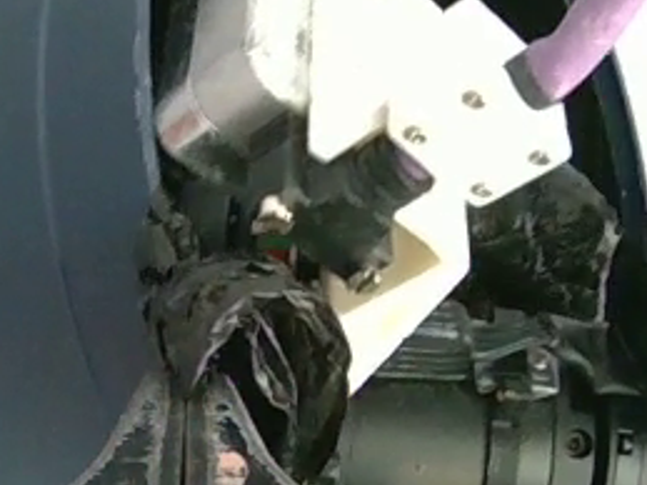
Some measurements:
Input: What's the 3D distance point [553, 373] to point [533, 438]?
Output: 0.014 meters
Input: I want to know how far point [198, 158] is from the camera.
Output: 0.160 meters
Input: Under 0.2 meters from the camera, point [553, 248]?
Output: No
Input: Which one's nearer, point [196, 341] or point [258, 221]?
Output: Point [196, 341]
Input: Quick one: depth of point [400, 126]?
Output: 0.153 meters
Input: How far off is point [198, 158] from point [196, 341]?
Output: 0.037 meters
